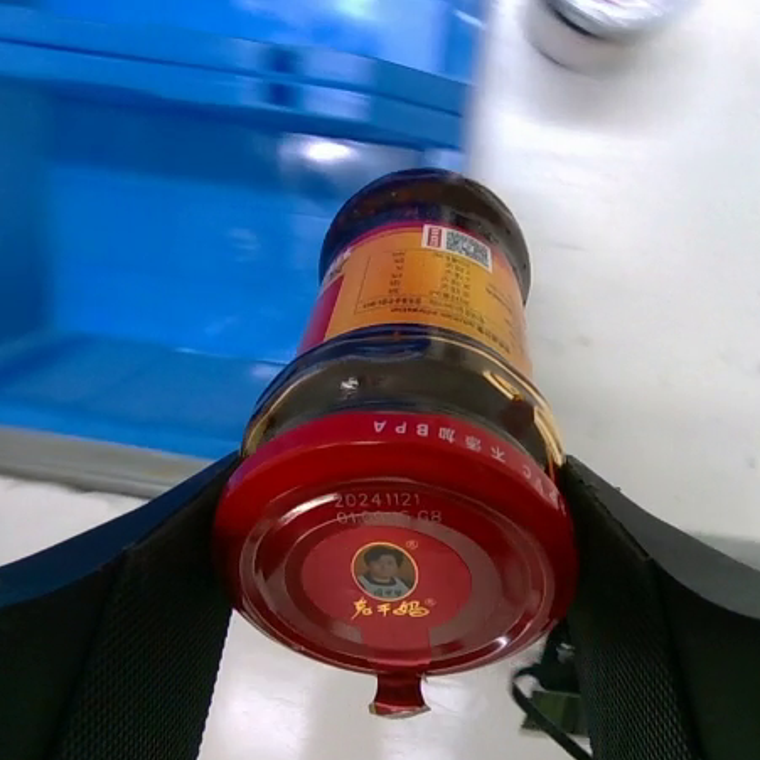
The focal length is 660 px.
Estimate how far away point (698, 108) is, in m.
0.32
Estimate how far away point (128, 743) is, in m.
0.09
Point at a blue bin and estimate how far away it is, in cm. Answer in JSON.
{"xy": [112, 219], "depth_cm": 35.8}
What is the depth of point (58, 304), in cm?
37.4
